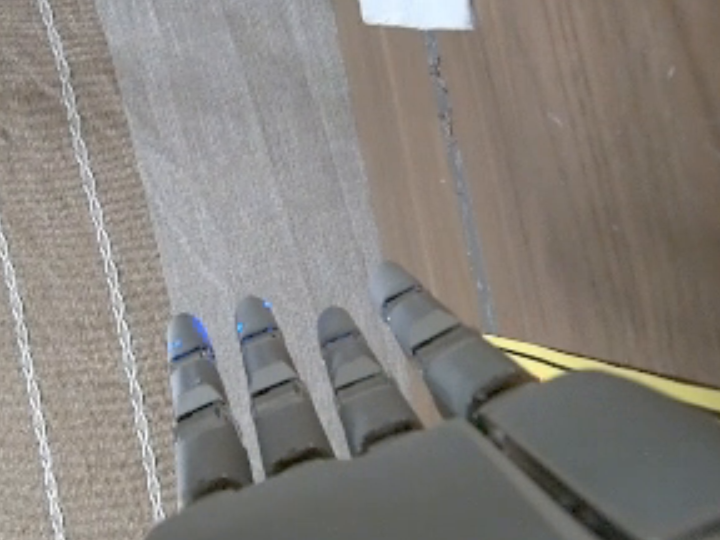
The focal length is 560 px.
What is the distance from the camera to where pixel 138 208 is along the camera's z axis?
54.2 centimetres

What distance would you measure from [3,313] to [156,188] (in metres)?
0.203

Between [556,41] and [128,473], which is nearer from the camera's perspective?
[556,41]

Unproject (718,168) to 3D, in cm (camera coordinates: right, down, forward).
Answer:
(7.5, -1.9, 14.7)

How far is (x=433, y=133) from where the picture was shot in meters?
0.341

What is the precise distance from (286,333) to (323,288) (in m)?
0.056

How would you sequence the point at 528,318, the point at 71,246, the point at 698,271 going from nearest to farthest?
the point at 698,271 → the point at 528,318 → the point at 71,246

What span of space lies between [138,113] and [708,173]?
1.712 feet

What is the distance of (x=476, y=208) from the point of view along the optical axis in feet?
0.975

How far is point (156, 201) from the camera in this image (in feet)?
1.790

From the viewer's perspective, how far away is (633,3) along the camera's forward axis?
164 mm

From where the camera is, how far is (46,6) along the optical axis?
1.816ft

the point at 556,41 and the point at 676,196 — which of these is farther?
the point at 556,41

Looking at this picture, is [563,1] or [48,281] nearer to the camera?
[563,1]

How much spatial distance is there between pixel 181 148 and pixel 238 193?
0.242 ft

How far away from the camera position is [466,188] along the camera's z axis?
30.6 centimetres

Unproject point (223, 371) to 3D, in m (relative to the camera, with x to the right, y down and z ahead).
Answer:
(-0.138, 0.094, 0.539)

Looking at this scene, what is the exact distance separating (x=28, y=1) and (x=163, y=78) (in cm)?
17.1

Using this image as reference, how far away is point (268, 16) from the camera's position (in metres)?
0.583

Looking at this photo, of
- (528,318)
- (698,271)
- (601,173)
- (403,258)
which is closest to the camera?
(698,271)

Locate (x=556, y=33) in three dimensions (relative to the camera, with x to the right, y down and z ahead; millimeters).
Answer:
(57, -66, 200)

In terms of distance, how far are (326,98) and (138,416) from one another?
0.351 m

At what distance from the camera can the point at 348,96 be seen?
1.922 ft
